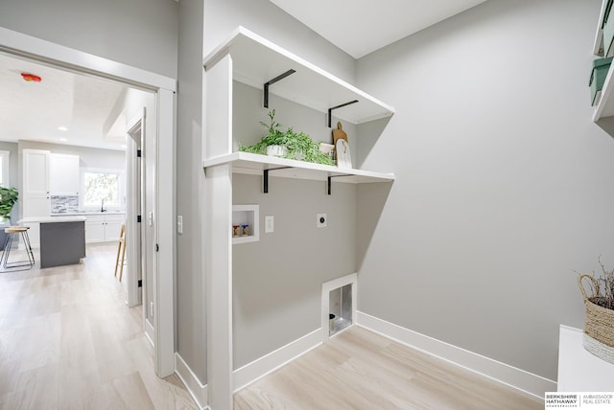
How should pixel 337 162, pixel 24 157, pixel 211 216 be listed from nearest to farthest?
1. pixel 211 216
2. pixel 337 162
3. pixel 24 157

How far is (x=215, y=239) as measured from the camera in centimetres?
140

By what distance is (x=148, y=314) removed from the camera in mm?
2375

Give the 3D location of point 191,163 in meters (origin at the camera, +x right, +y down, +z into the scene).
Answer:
(-0.71, -0.26, 1.61)

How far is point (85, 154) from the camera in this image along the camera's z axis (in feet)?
22.4

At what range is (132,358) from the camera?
6.68ft

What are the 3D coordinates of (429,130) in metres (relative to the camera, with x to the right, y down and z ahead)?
(0.95, -0.58, 2.05)

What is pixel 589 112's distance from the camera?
1.43 metres

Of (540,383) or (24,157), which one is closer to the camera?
(540,383)

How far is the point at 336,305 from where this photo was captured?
8.18 ft

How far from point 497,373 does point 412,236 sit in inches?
40.6

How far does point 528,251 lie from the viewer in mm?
1636

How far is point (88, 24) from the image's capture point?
4.73ft

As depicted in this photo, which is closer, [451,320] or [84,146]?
[451,320]

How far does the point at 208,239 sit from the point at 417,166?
1.66 meters

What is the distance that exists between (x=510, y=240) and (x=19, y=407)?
3.15 meters

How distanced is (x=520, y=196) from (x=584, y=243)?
386mm

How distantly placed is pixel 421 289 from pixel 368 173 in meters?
1.02

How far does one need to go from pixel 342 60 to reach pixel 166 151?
1.71 m

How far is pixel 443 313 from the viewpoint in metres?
1.98

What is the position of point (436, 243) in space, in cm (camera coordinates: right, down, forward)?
(99, 30, 202)

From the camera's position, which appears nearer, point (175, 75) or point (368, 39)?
point (175, 75)

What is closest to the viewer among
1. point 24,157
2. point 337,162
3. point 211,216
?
point 211,216
